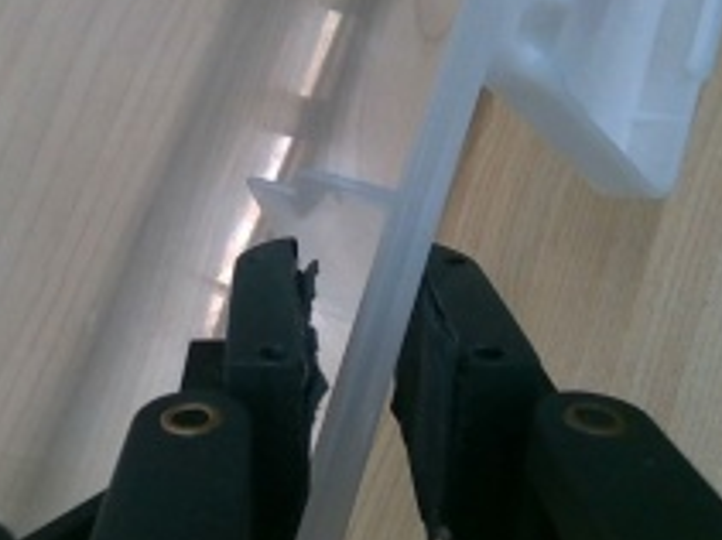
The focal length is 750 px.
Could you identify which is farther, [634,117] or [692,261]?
[692,261]

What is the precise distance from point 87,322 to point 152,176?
0.136 ft

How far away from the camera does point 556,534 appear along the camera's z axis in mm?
72

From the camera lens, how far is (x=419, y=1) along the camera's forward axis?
19.8cm

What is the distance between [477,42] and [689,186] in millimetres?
120

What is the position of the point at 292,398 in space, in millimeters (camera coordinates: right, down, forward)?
(-7, 13, 77)

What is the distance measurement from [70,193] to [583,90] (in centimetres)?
13.1

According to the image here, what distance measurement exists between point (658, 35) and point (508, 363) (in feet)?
0.284

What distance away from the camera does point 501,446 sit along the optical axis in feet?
0.260

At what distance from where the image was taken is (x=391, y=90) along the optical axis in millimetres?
192

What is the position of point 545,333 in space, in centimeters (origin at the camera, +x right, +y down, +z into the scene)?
(4.2, 1.5, 17.8)

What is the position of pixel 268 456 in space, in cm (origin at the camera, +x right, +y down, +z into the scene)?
(-1.0, 2.0, 7.8)

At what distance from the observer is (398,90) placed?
192 millimetres

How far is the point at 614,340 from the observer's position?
0.582ft

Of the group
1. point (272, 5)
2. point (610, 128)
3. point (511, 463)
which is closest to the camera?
point (511, 463)

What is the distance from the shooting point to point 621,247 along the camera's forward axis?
18.2 centimetres

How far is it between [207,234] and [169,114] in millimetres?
35

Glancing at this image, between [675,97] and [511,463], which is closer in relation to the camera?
[511,463]

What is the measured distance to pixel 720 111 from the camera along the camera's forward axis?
189 millimetres

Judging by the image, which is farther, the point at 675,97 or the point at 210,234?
the point at 210,234

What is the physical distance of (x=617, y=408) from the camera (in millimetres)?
76

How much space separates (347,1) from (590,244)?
8.9cm

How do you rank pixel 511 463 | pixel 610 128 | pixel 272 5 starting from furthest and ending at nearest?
pixel 272 5 > pixel 610 128 > pixel 511 463
